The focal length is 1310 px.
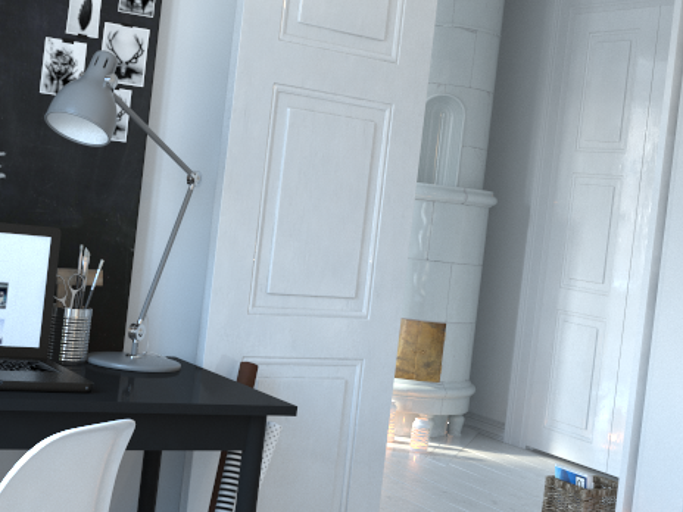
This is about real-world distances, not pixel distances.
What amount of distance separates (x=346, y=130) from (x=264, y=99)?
11.4 inches

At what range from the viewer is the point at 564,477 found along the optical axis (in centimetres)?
493

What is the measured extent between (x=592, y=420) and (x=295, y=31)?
3767 mm

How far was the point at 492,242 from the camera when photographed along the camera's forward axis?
749 cm

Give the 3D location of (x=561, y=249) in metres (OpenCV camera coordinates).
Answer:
(1.15, -0.04, 6.90)

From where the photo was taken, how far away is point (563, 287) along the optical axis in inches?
271

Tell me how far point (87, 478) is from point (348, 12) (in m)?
1.83

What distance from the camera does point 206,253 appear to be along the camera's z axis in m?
3.50

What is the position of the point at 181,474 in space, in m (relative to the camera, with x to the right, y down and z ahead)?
(-0.43, 0.59, 3.52)

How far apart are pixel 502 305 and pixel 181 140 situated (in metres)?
4.20

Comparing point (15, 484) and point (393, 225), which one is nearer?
point (15, 484)

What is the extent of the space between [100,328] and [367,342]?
78 centimetres

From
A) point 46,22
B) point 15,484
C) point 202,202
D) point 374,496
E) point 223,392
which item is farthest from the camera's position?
point 374,496

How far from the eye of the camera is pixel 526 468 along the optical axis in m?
6.49

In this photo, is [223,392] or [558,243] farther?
[558,243]

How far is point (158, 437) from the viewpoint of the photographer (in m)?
2.68

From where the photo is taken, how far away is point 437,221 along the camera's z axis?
22.4ft

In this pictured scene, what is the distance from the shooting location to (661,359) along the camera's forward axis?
15.2ft

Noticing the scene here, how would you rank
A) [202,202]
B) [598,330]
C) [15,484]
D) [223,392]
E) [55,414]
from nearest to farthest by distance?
[15,484]
[55,414]
[223,392]
[202,202]
[598,330]

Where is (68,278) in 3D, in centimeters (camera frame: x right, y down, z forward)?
(-65, 5, 308)

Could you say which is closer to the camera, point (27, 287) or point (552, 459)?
point (27, 287)

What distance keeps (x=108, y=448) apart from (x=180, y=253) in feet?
4.67

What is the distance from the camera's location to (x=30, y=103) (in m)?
3.15
